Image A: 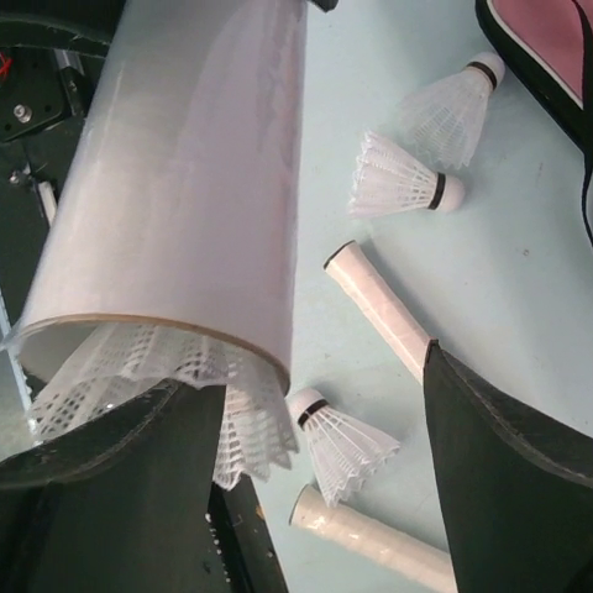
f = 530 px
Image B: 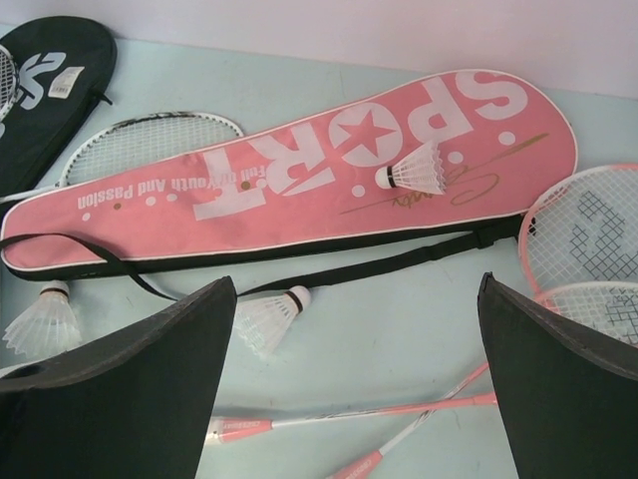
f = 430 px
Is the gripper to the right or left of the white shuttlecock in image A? left
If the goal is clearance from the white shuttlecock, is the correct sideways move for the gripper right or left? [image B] right
